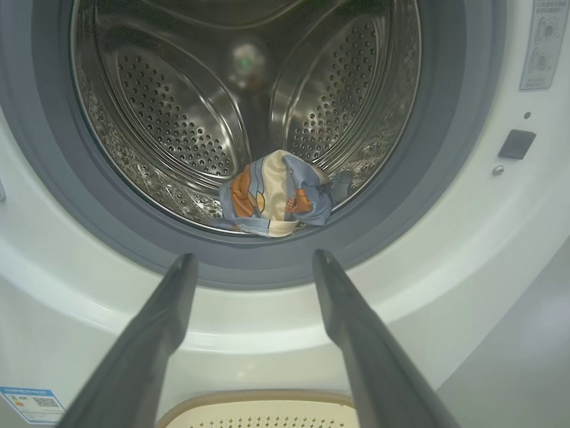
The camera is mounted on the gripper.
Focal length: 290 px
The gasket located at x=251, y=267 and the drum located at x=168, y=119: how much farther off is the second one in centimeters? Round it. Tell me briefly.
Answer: Roughly 25 centimeters.
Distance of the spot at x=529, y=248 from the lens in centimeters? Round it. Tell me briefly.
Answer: About 27 centimeters from the camera.
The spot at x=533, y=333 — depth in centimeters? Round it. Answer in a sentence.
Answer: The spot at x=533, y=333 sits about 70 centimeters away.
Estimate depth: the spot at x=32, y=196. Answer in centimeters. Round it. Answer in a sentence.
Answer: That's 21 centimeters.
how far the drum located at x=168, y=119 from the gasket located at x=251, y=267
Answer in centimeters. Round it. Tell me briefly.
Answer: About 39 centimeters, straight-line.
